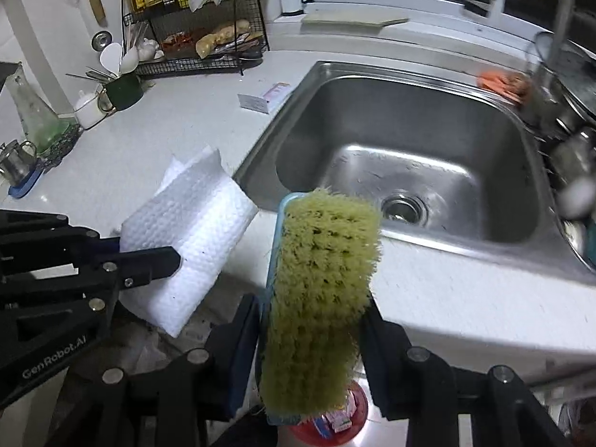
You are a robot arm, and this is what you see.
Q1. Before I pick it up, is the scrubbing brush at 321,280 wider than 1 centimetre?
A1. Yes

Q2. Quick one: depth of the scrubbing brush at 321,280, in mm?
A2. 99 millimetres, roughly.

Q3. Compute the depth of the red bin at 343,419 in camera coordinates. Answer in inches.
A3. About 28 inches.

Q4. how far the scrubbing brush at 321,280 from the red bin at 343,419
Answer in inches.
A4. About 33 inches apart.

